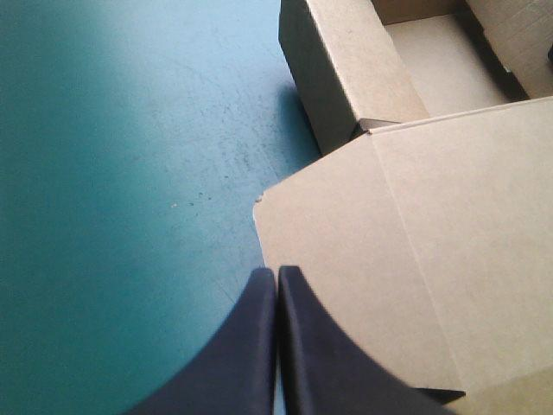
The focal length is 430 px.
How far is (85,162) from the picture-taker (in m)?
0.415

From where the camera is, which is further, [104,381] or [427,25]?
[427,25]

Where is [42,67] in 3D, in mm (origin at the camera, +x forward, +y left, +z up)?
(493, 263, 136)

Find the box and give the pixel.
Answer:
(432, 242)

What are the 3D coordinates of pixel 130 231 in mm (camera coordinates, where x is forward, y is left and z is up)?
(372, 123, -39)

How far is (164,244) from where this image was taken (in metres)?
0.365

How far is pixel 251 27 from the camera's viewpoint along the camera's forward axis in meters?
0.549

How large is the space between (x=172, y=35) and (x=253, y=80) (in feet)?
0.428

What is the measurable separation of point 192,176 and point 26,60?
0.265 meters

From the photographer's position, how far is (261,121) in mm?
453

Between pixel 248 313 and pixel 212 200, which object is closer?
pixel 248 313

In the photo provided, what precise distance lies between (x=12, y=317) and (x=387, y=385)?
0.344 m

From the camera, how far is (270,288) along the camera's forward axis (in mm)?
101

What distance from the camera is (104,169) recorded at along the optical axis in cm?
41.0

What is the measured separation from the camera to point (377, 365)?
70 millimetres

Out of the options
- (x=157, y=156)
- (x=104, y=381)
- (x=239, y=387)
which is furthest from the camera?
(x=157, y=156)

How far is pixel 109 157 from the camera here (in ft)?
1.374

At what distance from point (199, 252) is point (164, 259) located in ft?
0.094
